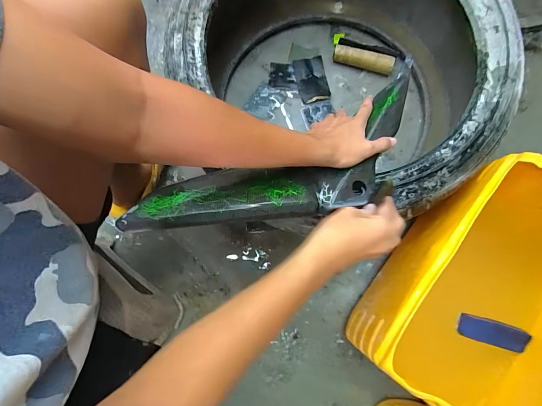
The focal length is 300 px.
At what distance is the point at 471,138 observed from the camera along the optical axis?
0.47 m

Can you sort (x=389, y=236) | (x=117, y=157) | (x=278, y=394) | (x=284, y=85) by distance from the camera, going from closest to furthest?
(x=117, y=157) → (x=389, y=236) → (x=278, y=394) → (x=284, y=85)

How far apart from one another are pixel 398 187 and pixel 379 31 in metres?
0.50

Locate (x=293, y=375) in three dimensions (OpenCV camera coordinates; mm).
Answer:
(46, 353, 601)

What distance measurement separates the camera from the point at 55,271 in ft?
0.82

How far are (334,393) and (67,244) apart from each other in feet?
1.88

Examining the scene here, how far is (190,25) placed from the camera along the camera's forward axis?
516 mm

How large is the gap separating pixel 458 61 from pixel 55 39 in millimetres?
769

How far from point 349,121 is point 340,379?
50.6 centimetres

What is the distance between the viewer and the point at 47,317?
23.0cm

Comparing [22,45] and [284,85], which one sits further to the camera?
[284,85]

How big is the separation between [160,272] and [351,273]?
0.41m

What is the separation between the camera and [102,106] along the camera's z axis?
224 mm

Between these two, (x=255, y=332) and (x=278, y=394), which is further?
(x=278, y=394)

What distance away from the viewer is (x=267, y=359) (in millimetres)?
603

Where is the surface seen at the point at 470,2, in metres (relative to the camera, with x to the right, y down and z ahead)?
(0.338, -0.338, 0.531)

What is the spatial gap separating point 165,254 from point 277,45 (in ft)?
1.86

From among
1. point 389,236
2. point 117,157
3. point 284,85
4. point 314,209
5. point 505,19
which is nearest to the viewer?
point 117,157

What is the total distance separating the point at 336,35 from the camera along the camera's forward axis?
762 mm

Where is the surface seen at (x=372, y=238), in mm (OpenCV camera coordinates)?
(115, 41, 342)

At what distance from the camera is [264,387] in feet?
1.99

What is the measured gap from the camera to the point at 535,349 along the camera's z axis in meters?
0.48

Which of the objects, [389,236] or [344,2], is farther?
[344,2]
